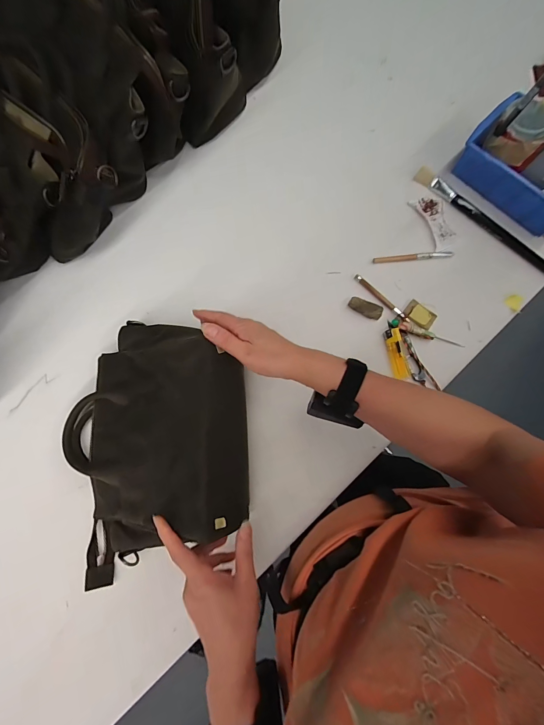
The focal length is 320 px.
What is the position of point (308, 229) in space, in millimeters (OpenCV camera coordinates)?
(60, -220, 536)

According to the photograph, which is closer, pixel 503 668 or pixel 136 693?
pixel 503 668

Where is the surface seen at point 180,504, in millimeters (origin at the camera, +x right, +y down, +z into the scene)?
(-106, 164, 376)

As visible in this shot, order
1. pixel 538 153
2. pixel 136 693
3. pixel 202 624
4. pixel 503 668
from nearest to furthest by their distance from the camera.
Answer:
1. pixel 503 668
2. pixel 202 624
3. pixel 136 693
4. pixel 538 153

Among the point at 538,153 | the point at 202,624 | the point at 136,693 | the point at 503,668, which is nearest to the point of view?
the point at 503,668

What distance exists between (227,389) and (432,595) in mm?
283

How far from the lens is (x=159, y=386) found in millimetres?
423

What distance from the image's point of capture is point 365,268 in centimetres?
51.9

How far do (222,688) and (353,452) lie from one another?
0.964ft

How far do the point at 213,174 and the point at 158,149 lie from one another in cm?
9.4

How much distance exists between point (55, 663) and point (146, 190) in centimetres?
70.2

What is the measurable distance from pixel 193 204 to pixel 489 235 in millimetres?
488

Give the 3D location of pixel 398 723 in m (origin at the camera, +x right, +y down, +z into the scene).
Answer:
(0.065, 0.185, 0.166)

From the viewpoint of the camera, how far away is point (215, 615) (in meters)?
0.323

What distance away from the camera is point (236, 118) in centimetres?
57.3

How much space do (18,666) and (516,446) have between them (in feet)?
2.148

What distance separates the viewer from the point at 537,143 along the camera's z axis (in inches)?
18.84

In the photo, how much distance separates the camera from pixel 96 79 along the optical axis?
412 millimetres

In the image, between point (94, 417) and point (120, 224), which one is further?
point (120, 224)

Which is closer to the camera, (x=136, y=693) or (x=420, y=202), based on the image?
(x=136, y=693)

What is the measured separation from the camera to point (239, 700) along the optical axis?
29.2 cm

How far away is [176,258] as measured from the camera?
0.534 meters

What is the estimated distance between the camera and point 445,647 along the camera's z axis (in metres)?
0.175
